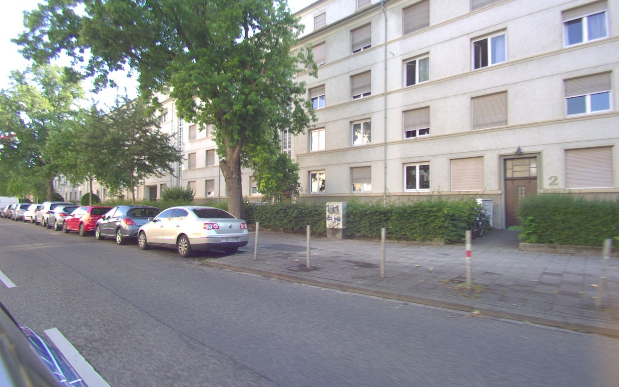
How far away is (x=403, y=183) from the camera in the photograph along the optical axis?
18760mm

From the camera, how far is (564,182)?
1388 cm

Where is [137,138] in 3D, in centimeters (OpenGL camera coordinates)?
(-1275, 399, -2456)

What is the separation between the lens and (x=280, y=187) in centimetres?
1765

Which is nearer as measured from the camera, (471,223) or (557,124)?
(471,223)

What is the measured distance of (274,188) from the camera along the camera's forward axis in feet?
52.2

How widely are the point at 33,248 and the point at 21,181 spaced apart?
166 ft

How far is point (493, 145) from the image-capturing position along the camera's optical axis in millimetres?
15685

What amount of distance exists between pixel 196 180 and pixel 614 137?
31.8 m

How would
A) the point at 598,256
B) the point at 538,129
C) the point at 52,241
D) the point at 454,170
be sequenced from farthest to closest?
the point at 454,170 → the point at 538,129 → the point at 52,241 → the point at 598,256

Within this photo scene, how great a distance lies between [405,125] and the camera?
1890 cm

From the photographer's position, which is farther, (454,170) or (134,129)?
(134,129)

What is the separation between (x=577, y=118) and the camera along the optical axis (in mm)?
13618

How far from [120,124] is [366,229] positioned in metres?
20.8

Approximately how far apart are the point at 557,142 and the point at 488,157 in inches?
107

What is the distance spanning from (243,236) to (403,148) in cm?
1267

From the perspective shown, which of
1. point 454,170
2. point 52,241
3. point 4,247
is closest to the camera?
point 4,247

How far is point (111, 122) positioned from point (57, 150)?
27.0 ft

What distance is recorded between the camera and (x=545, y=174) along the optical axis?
565 inches

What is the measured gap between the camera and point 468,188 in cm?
1654

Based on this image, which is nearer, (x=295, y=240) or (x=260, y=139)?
(x=295, y=240)

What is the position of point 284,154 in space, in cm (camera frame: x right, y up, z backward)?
(-103, 191, -1660)

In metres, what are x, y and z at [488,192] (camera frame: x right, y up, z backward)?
(8.95, 0.00, -15.68)
